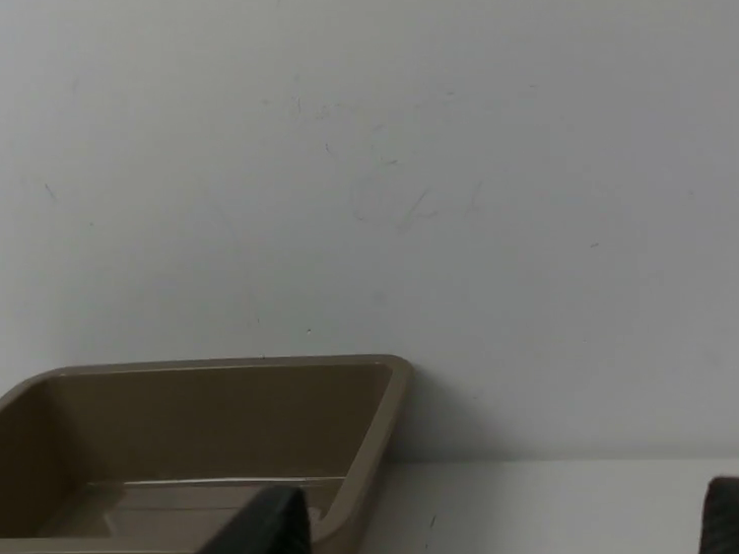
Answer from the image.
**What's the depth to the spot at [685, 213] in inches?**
23.6 inches

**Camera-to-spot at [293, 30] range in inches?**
24.1 inches

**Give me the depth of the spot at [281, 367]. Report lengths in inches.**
26.9 inches

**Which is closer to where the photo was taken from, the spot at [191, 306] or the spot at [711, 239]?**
the spot at [711, 239]

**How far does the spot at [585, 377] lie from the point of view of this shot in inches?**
26.1 inches

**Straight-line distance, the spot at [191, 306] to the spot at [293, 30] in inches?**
8.9 inches

